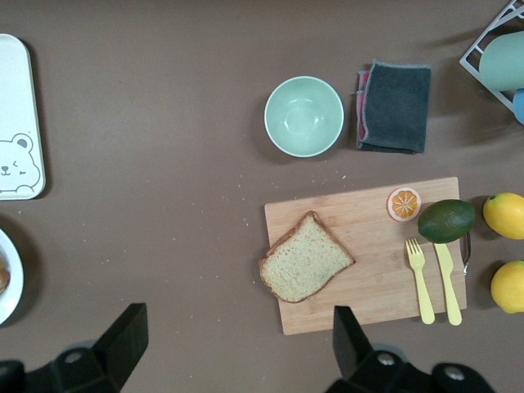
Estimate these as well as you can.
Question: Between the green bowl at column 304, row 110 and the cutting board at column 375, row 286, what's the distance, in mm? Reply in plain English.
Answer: ~326 mm

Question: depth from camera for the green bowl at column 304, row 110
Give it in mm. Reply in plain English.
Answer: Depth: 513 mm.

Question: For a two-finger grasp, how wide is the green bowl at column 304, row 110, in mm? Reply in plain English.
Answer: 120 mm

